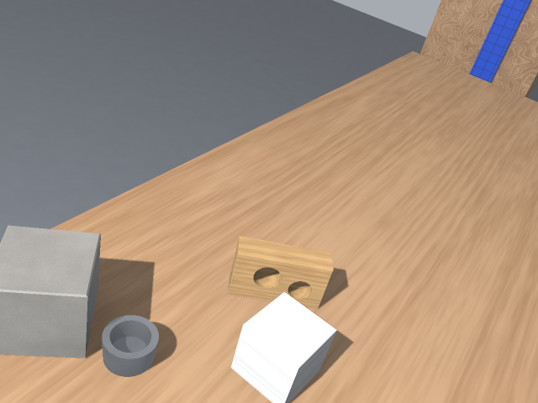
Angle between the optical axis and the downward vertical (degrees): 56
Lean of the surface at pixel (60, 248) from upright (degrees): 90
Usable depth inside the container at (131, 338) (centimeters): 1.5
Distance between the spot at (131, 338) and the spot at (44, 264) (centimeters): 7.9
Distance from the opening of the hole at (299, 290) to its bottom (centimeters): 1.0
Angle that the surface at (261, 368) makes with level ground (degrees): 90
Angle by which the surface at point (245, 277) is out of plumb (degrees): 0
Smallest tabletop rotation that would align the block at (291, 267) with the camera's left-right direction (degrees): 1
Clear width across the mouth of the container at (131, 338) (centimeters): 2.7
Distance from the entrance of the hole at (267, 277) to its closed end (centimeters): 1.8
